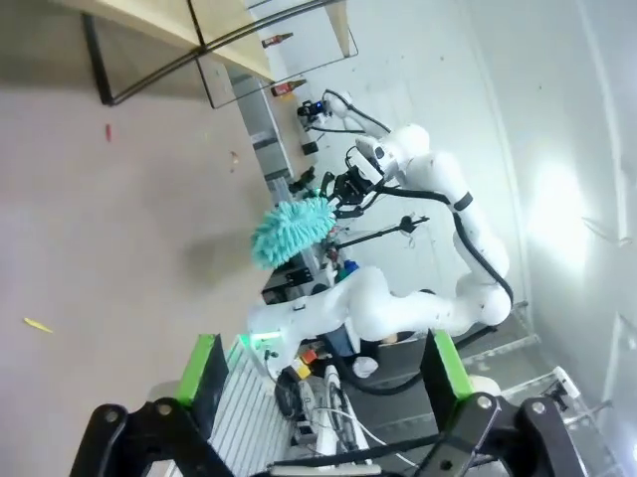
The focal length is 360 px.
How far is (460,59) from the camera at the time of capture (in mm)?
2536

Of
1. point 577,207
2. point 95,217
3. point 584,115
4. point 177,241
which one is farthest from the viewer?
point 577,207

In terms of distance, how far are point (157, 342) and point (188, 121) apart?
44.1 cm

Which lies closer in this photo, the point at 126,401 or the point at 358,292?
the point at 126,401

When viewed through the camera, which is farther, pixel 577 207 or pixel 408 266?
pixel 408 266

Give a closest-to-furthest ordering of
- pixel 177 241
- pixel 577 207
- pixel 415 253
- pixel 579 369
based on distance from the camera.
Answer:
pixel 177 241 → pixel 577 207 → pixel 579 369 → pixel 415 253

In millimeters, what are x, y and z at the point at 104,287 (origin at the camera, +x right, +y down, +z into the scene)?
(-232, 48, 343)

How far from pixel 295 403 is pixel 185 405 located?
103.7 cm

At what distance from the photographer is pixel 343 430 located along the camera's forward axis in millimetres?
1111

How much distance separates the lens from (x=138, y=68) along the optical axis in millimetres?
503

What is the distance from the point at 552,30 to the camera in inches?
63.54

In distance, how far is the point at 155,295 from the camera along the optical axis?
42.9cm

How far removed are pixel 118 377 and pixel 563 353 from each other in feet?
10.835

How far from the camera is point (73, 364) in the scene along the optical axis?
0.270m

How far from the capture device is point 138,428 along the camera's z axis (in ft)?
0.275

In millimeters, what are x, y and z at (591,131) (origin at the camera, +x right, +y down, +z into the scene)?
(1635, -671, 1648)

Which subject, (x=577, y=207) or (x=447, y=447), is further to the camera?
(x=577, y=207)

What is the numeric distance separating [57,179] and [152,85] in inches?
12.35

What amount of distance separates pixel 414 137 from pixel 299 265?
1.264m

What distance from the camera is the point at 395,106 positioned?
2754 mm

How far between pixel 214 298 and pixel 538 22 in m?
2.473

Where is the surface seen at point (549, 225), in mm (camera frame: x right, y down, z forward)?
(1797, -145, 2410)

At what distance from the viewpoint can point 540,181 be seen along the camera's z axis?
2374 mm
